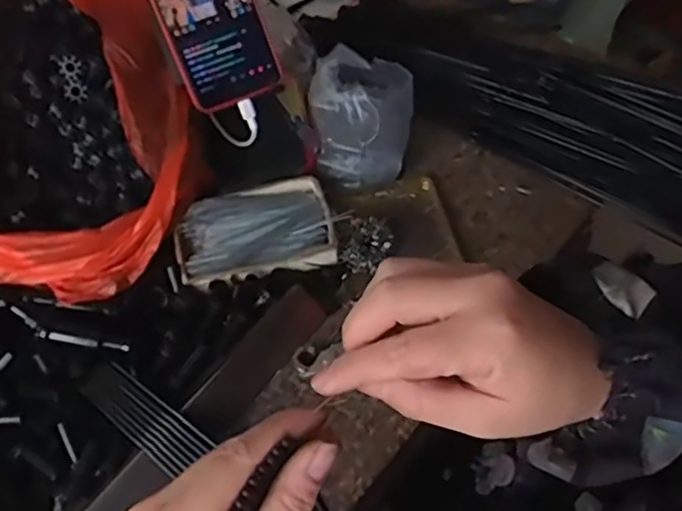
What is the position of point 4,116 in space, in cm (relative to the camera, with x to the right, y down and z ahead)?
(-26.5, -11.0, 54.6)

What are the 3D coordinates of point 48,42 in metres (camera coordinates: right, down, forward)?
(-0.242, -0.176, 0.571)

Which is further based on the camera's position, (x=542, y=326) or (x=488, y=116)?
(x=488, y=116)

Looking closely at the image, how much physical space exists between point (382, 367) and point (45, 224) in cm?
37.6

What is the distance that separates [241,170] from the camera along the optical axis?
0.591 m

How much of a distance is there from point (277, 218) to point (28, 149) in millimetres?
203

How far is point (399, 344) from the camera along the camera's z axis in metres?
0.262

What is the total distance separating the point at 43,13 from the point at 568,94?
1.529 feet

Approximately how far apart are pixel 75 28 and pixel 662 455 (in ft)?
1.783

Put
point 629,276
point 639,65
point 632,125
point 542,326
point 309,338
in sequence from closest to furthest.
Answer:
point 542,326, point 629,276, point 309,338, point 632,125, point 639,65

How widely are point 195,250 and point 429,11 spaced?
1.302 feet

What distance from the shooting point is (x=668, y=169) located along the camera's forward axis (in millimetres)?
579

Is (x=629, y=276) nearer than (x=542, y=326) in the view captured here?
No

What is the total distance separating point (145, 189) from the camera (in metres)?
0.535

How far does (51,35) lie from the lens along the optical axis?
0.574 metres

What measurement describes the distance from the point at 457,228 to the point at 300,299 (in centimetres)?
15.3

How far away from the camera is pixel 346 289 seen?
55.9 cm

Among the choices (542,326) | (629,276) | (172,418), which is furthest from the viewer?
(172,418)

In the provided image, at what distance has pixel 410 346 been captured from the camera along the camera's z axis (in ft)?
0.853

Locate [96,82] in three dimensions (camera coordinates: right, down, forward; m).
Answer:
(-0.195, -0.138, 0.550)

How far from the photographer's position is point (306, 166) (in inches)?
23.71

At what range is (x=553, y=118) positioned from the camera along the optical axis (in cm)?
63.1

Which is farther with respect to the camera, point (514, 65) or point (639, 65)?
point (639, 65)
